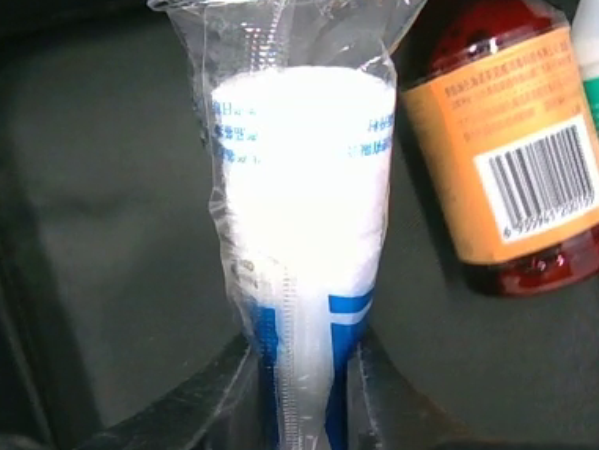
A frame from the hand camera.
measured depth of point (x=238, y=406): 9 centimeters
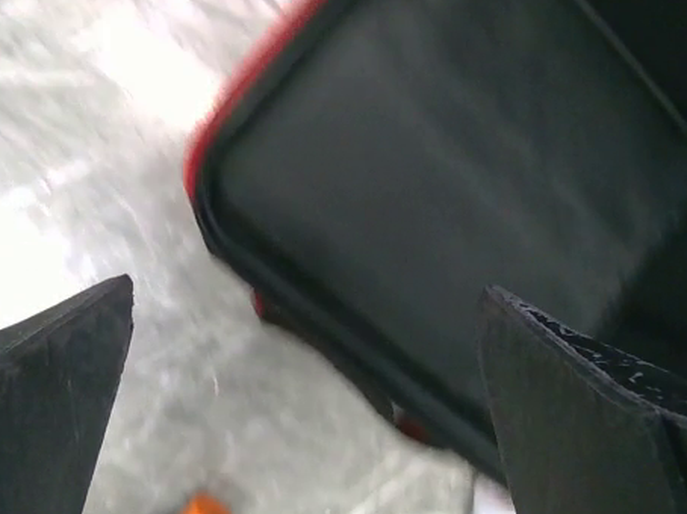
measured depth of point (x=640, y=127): 34 centimeters
